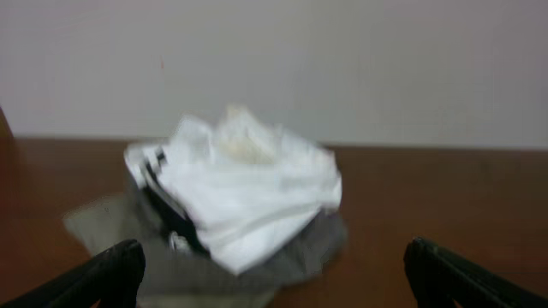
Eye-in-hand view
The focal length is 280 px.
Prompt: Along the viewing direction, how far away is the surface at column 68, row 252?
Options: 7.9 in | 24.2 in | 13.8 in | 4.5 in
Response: 13.8 in

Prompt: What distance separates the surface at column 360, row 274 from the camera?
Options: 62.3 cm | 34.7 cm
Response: 34.7 cm

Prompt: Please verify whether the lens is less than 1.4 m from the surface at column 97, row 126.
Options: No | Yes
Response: Yes

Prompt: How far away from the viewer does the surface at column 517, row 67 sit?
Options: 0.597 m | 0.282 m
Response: 0.597 m

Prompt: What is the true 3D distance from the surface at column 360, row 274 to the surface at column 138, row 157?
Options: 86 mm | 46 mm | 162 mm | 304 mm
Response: 304 mm

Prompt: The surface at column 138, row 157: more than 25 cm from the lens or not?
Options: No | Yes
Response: Yes

